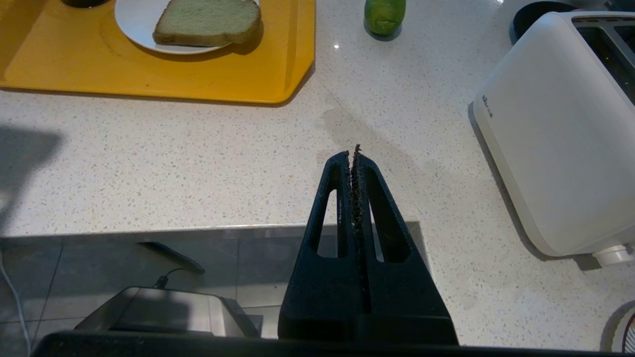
**Which one's nearer, the surface at column 20, row 231 or the surface at column 209, row 255?**
the surface at column 20, row 231

**Which one's nearer, the surface at column 118, row 276 or the surface at column 408, row 152?**
the surface at column 408, row 152

**Which one's nearer, the surface at column 147, row 93 or the surface at column 162, row 262?**
the surface at column 147, row 93

**Report the depth value at the surface at column 74, row 94. (Unit: meters)**
0.401 m

**Based on this photo, what's the distance between the surface at column 162, row 262 and the surface at column 147, row 93? (Unit: meters)**
0.907 m

